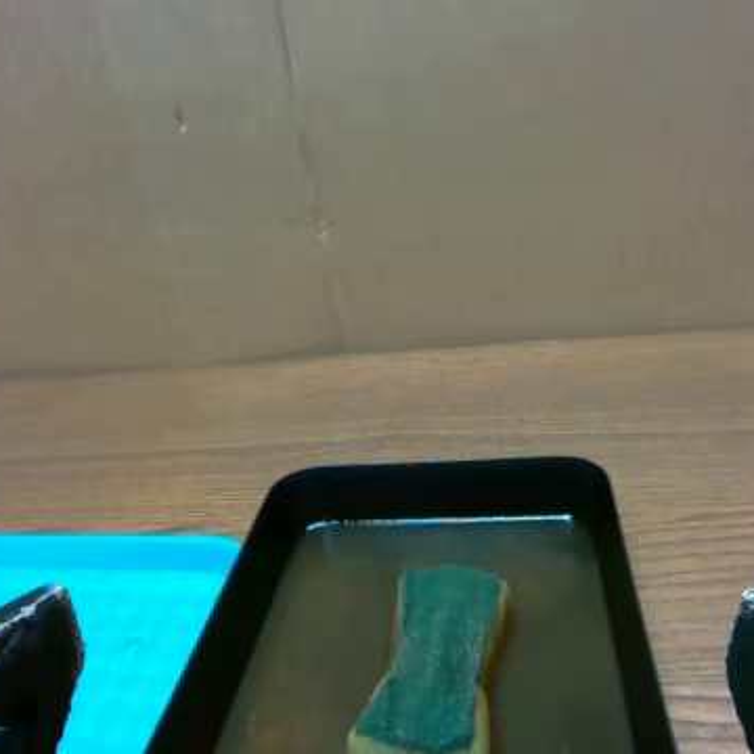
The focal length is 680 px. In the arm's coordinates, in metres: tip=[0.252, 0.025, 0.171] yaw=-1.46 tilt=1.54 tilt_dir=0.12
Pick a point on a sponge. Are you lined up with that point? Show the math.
Sponge: at (428, 713)
Going straight down, the gripper lands: below the image
Gap right in the image ≈ -0.009 m
Gap up in the image ≈ 0.105 m
Image right, in the arm's axes = (cos(yaw), sin(yaw)) = (cos(-1.46), sin(-1.46)) = (0.111, -0.994)
Image up, in the arm's axes = (-sin(yaw), cos(yaw)) = (0.994, 0.111)
Move = gap right × image right + gap up × image up = -0.009 × (0.111, -0.994) + 0.105 × (0.994, 0.111) = (0.103, 0.021) m
Target = tip + move = (0.252, 0.025) + (0.103, 0.021) = (0.355, 0.046) m
Length of the move = √(0.103² + 0.021²) = 0.105 m
Lined up (within 0.02 m)? 0.105 ≥ 0.02, so no
